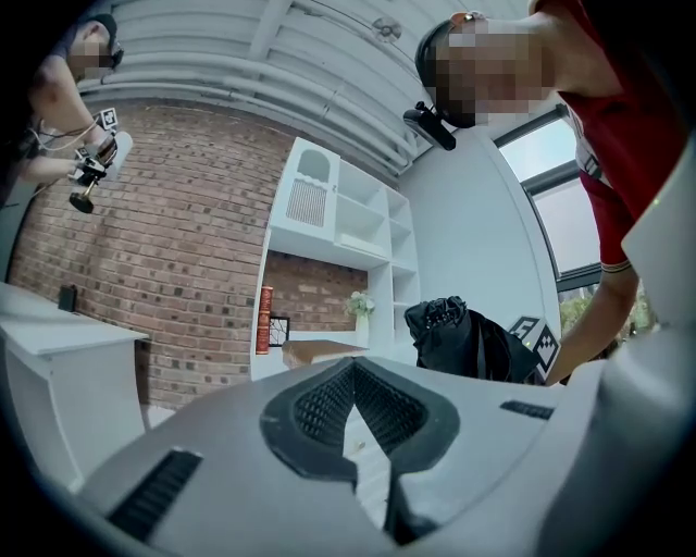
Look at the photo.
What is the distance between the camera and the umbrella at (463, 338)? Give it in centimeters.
approx. 16.9 centimeters
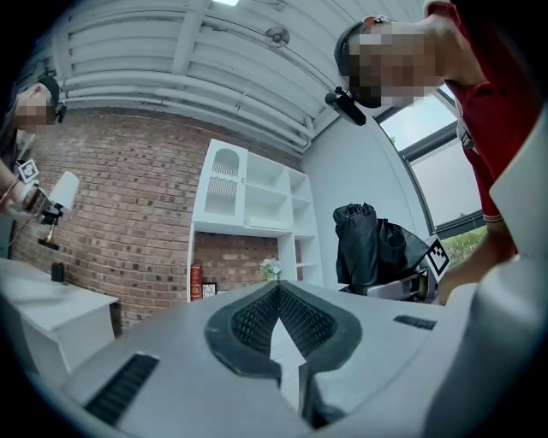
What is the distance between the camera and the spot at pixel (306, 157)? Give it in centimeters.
approx. 186.4 centimeters
